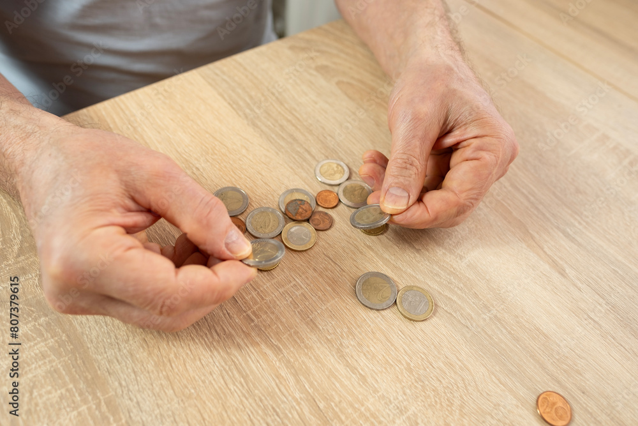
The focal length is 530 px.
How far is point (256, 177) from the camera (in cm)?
37.2
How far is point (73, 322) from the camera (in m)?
0.297
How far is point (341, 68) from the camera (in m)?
0.455
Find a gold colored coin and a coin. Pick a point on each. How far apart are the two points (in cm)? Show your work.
Gold colored coin: pixel (415, 303), depth: about 31.8 cm
Coin: pixel (265, 253), depth: about 30.9 cm
Difference in the image plane: about 9.3 cm
Depth difference = 31.8 - 30.9 = 0.9 cm
Distance = sqrt(difference in the image plane^2 + depth difference^2) = sqrt(9.3^2 + 0.9^2) = 9.3 cm
